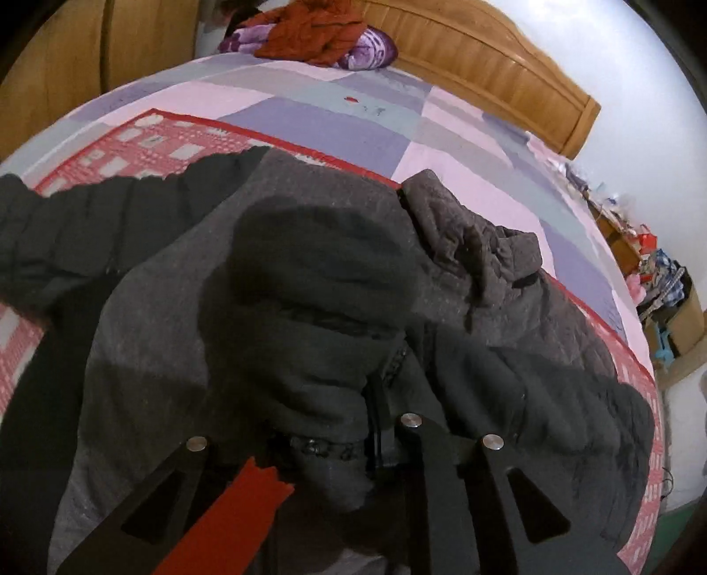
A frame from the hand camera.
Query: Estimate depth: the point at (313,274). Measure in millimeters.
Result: About 103 millimetres.
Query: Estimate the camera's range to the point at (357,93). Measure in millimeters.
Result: About 616 millimetres.
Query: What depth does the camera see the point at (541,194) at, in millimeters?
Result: About 594 millimetres.
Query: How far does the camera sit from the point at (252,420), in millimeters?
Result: About 95 millimetres.
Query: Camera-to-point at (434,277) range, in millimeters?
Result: About 210 millimetres.
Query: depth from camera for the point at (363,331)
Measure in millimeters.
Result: About 105 millimetres.
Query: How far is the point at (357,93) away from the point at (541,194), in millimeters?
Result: About 607 millimetres.
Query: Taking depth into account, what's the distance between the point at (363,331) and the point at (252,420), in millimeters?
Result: About 56 millimetres.
